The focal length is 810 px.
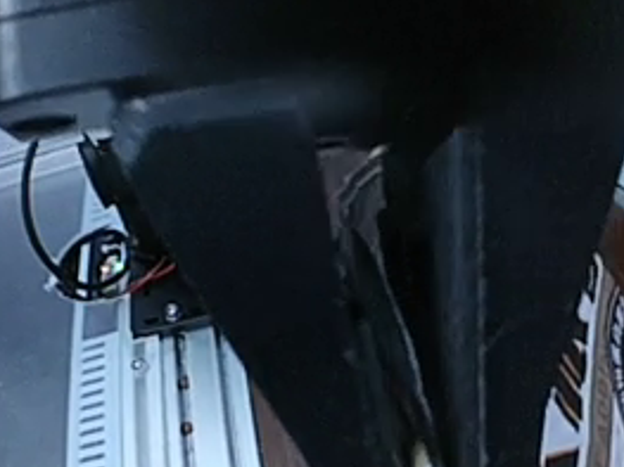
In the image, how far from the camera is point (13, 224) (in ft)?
2.367

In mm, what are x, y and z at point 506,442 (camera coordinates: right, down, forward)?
(23, 25, 93)

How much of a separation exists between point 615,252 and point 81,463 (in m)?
0.397

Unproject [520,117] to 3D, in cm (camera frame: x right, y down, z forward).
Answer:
(2.2, -1.2, 8.1)

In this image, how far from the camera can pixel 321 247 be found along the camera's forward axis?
8.2cm

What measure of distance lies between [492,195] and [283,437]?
42.6 centimetres

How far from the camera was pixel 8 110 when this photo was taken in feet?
0.253

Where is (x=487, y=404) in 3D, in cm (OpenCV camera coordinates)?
(2.0, 2.0, 9.1)

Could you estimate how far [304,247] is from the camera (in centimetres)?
8.2

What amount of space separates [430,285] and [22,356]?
0.553 m

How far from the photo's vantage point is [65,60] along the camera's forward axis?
76 mm

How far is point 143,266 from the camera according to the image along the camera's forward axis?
62.2 cm

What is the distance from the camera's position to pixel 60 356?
578 mm

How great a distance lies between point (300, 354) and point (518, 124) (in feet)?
0.110

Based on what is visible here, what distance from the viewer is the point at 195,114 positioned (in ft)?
0.252

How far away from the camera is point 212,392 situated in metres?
0.526

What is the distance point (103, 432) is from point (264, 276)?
1.546 feet
